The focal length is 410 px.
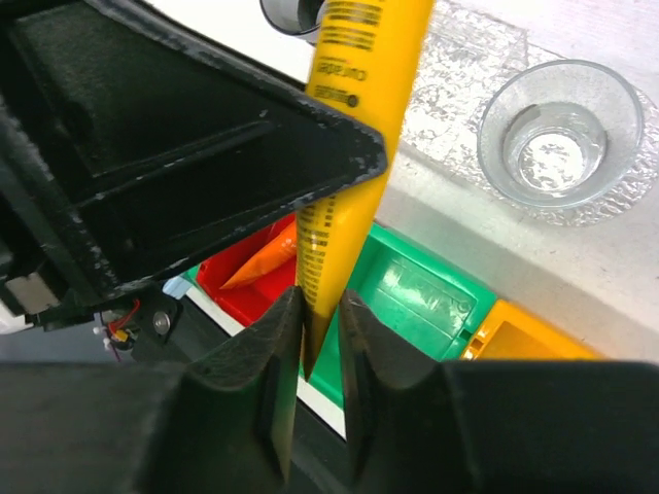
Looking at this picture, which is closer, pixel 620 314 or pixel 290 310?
pixel 290 310

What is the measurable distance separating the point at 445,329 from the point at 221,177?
30.9cm

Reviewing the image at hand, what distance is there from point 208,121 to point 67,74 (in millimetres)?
30

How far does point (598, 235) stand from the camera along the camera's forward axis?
1.017ft

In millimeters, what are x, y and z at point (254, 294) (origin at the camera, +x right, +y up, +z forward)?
(-80, -55, 449)

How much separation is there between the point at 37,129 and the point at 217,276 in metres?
0.341

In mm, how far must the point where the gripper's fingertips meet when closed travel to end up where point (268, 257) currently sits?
267

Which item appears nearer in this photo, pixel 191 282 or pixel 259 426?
pixel 259 426

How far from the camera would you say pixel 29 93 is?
8.2cm

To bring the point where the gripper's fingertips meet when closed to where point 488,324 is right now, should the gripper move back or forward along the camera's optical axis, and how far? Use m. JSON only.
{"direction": "forward", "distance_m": 0.125}

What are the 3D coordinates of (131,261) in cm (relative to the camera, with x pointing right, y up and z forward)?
(-4.8, -0.4, 9.9)

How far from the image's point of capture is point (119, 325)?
1.796 ft

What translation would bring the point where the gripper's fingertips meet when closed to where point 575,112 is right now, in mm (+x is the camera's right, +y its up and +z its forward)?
(167, 107, 116)

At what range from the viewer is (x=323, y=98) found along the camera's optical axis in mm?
114

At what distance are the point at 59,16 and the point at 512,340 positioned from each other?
0.354 m

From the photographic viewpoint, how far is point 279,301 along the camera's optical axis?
0.126 metres

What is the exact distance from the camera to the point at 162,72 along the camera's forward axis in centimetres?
8.9

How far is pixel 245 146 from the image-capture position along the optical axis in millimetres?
102

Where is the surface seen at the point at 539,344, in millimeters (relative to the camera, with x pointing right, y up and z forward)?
(173, -81, 328)

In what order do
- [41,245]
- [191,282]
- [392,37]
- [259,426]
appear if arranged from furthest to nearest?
[191,282]
[392,37]
[41,245]
[259,426]

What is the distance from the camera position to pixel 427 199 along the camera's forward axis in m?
0.371

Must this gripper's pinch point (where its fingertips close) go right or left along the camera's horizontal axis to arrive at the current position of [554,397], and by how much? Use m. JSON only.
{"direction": "right", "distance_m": 0.021}

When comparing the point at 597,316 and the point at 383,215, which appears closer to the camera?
the point at 597,316

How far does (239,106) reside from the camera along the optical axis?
0.098 metres

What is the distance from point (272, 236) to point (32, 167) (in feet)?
1.186

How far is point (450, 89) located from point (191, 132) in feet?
1.034

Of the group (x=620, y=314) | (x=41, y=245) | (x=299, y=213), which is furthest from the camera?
(x=620, y=314)
